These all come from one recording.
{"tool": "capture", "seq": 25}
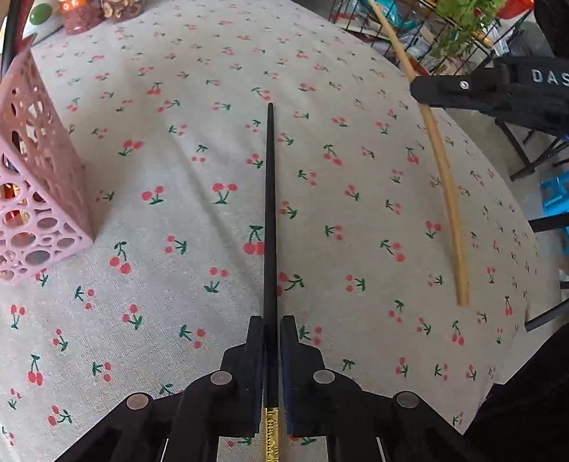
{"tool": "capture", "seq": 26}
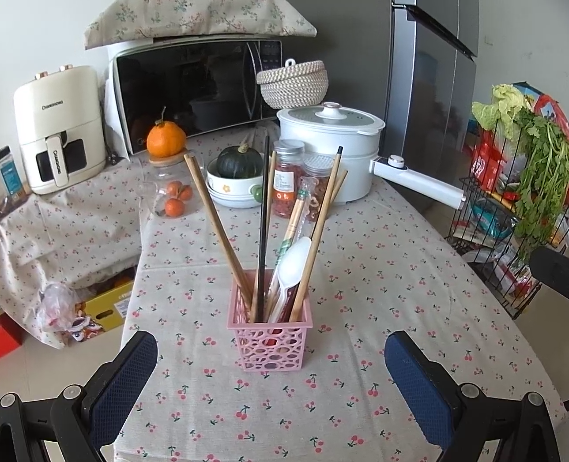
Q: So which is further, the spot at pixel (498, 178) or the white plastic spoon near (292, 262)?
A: the spot at pixel (498, 178)
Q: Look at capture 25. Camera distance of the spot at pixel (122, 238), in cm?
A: 12.9 cm
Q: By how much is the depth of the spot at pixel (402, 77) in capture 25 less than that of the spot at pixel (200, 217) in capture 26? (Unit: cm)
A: 27.0 cm
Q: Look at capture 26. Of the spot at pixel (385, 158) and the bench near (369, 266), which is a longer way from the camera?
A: the spot at pixel (385, 158)
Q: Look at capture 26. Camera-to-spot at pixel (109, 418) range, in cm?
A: 5.7 cm
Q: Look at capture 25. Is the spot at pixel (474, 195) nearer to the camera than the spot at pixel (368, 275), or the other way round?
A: the spot at pixel (368, 275)
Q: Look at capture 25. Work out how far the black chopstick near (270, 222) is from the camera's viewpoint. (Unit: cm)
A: 15.0 cm
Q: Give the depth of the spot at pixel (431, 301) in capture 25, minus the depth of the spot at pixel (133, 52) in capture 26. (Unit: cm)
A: -26.5 cm
